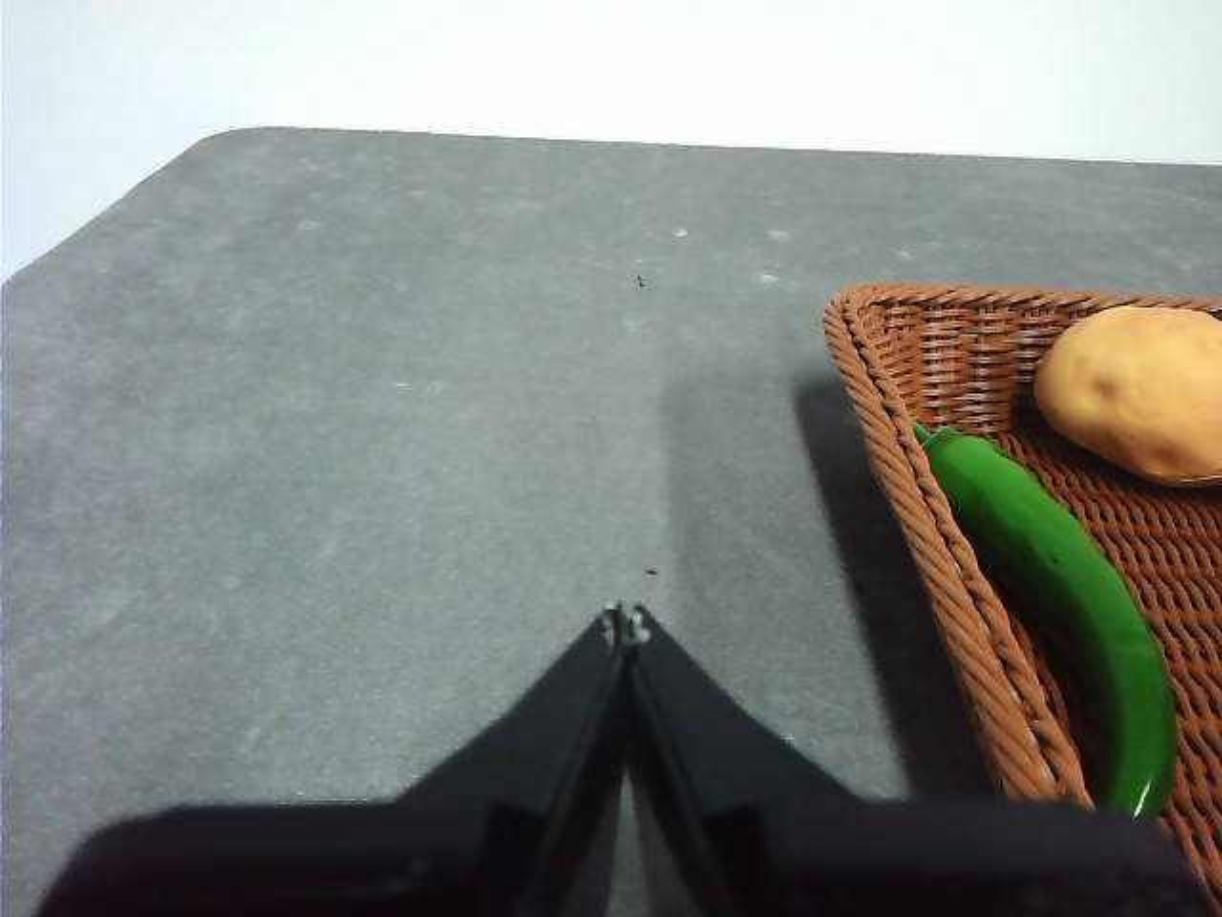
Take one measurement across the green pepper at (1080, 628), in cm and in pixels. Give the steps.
Physical size ≈ 12.5 cm
Edge pixels: (987, 440), (1166, 799)
Apparent size = √((1166 − 987)² + (799 − 440)²) = 401 px
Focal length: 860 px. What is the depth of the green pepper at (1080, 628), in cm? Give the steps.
Depth = focal length × physical size / apparent size = 860 × 12.5 / 401 = 26.8 cm
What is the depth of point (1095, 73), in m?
0.706
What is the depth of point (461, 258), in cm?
51.6
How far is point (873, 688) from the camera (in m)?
0.269
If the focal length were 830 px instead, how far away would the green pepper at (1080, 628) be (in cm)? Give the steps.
Depth = focal length × physical size / apparent size = 830 × 12.5 / 401 = 25.9 cm
